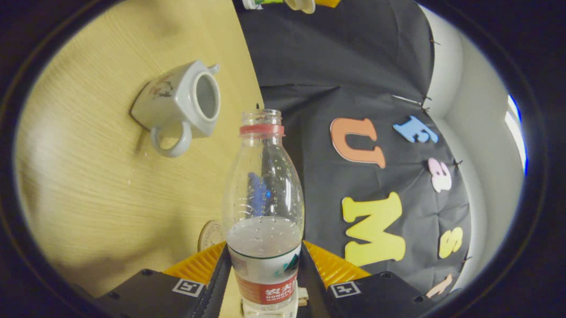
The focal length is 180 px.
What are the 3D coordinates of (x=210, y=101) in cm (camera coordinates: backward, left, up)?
(-11.2, 5.3, 4.9)

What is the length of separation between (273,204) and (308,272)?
0.208ft

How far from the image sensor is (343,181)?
2.185 ft

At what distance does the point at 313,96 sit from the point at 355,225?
81.5 cm

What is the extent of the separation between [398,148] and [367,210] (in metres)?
0.475

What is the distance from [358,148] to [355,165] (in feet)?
0.356

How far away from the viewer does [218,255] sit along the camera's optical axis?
0.103 metres

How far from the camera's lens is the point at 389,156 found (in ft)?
2.497

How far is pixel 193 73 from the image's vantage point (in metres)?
0.082

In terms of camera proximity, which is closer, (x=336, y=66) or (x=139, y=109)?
(x=139, y=109)

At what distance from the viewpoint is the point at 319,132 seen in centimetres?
80.0

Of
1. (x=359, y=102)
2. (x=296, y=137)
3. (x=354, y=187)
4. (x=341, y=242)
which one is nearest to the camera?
(x=341, y=242)

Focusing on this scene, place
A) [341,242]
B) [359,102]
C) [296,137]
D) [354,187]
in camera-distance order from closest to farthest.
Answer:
[341,242]
[354,187]
[296,137]
[359,102]

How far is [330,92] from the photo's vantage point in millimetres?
975

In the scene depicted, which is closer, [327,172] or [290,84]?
[327,172]

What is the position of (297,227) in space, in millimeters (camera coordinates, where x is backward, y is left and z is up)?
(-106, -10, -51)

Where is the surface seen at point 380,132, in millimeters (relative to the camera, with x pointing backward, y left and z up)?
(-851, -554, 178)

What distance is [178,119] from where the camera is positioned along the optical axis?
3.18 inches

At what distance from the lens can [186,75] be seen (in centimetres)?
7.6

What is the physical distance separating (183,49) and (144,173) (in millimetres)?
171

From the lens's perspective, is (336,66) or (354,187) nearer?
(354,187)

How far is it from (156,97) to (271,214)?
10.5 cm

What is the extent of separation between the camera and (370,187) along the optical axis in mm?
656
